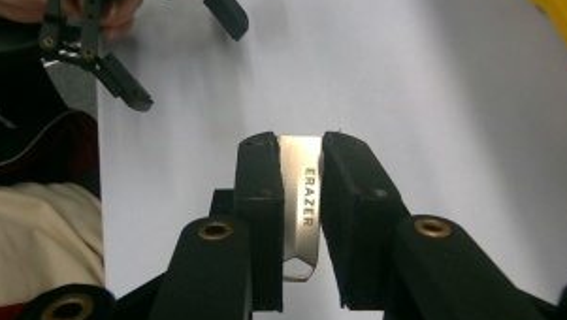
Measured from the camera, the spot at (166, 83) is 0.355 meters away.
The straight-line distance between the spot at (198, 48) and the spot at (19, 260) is 0.240 meters.
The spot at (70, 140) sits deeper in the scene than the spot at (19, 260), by 0.136 meters.
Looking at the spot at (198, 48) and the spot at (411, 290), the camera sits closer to the spot at (411, 290).
